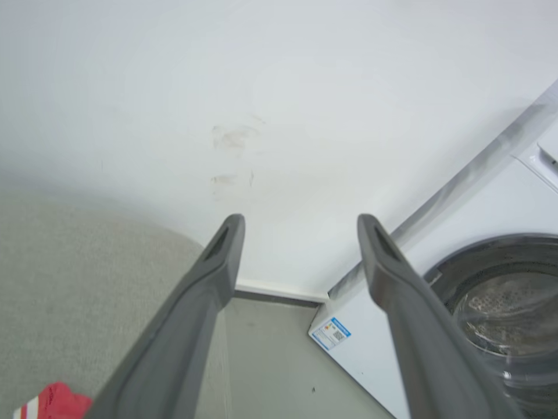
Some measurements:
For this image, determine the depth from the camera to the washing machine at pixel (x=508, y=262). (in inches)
23.9
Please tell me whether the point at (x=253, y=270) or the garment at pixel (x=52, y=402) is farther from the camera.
point at (x=253, y=270)
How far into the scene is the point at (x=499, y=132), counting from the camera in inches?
25.8
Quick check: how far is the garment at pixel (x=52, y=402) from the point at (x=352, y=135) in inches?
22.4
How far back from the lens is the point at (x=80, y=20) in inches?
14.7
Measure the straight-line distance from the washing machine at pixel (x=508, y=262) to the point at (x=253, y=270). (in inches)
24.7
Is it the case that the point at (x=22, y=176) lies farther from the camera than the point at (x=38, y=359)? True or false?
True.
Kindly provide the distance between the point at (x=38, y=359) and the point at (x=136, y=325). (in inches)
3.1
